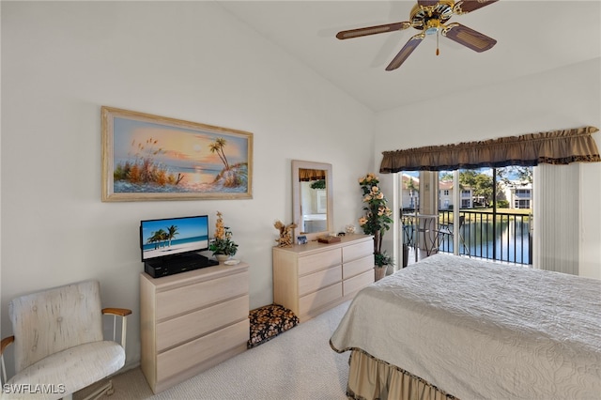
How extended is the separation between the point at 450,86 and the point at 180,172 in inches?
142

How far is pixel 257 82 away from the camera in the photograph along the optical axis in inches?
120

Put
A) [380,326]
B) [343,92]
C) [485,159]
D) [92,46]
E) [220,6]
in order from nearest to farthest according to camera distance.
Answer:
[380,326] → [92,46] → [220,6] → [485,159] → [343,92]

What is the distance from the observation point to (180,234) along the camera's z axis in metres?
2.31

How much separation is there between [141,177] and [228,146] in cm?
90

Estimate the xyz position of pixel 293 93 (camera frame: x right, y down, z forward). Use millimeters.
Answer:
(-93, -1408, 3410)

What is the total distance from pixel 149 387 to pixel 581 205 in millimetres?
4515

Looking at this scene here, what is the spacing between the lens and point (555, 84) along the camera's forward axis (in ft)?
9.70

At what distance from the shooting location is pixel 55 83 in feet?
6.09

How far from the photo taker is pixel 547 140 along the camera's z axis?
2938 millimetres

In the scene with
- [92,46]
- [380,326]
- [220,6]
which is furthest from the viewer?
[220,6]

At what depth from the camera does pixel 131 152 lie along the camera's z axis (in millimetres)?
2164

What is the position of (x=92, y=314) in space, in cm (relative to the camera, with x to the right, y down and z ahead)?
(-149, 82, 184)

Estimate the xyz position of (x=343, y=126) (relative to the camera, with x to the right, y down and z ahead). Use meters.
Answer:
(0.68, -1.17, 4.11)

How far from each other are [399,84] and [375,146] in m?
1.20

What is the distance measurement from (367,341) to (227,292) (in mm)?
1214

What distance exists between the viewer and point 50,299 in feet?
5.68

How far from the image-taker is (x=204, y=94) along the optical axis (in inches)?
103

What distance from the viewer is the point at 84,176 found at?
6.48ft

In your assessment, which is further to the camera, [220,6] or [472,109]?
[472,109]

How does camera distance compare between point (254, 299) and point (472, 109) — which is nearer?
point (254, 299)

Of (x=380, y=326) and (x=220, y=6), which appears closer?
(x=380, y=326)

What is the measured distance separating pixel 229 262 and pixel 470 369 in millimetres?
1889
